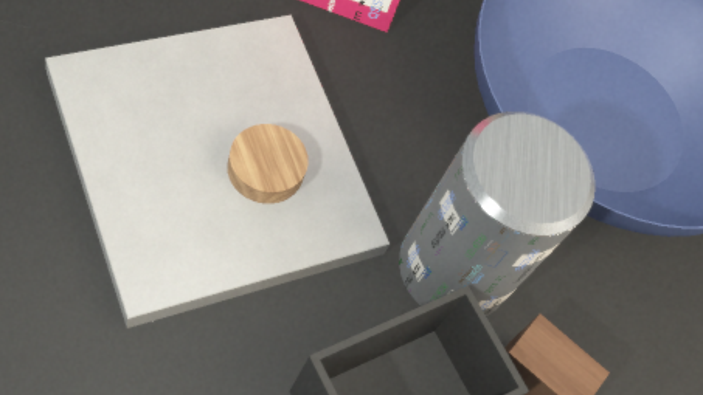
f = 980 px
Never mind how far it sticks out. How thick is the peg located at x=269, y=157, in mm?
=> 42 millimeters
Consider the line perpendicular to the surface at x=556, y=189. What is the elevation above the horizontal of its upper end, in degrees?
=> 90°
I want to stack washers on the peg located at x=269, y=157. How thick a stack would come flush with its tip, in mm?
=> 14 millimeters
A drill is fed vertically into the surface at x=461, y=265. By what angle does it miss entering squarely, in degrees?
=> 90°
